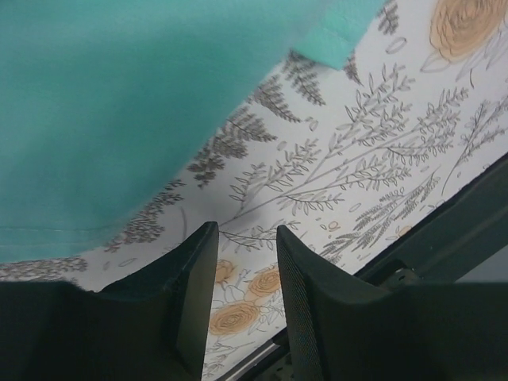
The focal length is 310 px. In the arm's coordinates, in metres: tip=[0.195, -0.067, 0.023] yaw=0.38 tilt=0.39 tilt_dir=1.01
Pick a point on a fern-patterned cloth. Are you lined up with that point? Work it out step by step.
Fern-patterned cloth: at (357, 182)
Where the gripper would land: (237, 215)
Offset right in the image ~ 0.070 m
Offset up in the image ~ 0.005 m
Image right, in the arm's axes = (cos(yaw), sin(yaw)) = (cos(0.38), sin(0.38)) = (0.929, 0.371)
Image up, in the arm's axes = (-sin(yaw), cos(yaw)) = (-0.371, 0.929)
Move = offset right * image right + offset up * image up = 0.070 * (0.929, 0.371) + 0.005 * (-0.371, 0.929) = (0.063, 0.031) m
Goal = tip + move = (0.195, -0.067) + (0.063, 0.031) = (0.258, -0.036) m
Length of the move = sqrt(0.063**2 + 0.031**2) = 0.070 m
Lined up (within 0.02 m)? 0.070 >= 0.02, so no
